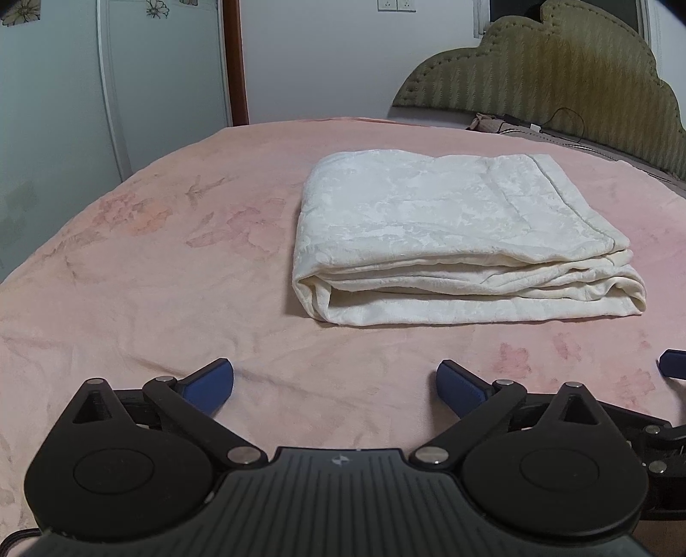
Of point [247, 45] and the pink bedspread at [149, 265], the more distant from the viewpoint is point [247, 45].
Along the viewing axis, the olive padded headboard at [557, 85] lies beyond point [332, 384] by 90.5 centimetres.
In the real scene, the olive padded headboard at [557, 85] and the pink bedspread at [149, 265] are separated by 175.4 centimetres, point to point.
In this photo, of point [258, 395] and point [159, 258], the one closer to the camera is point [258, 395].
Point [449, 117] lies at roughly 129.8 centimetres from the camera.
